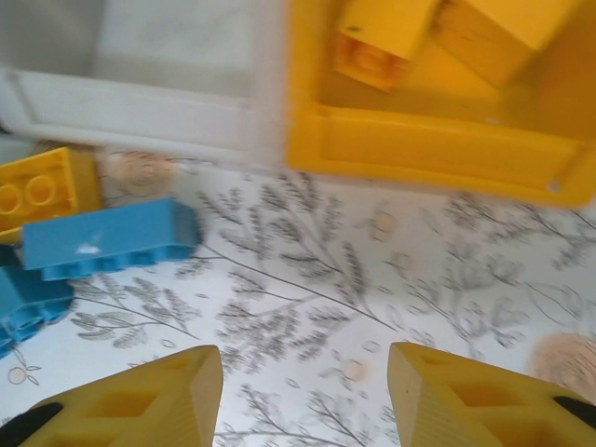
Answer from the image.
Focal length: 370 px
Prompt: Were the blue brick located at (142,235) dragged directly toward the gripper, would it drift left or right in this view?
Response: right

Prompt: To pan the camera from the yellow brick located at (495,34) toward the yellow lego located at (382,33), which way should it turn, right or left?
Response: left

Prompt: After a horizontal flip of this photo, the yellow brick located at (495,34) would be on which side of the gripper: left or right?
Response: left

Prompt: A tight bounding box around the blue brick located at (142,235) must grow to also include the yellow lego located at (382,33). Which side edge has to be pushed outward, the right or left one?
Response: right

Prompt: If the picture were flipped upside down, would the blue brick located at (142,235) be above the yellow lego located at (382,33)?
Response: yes

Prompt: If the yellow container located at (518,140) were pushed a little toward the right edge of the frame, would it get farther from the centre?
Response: yes

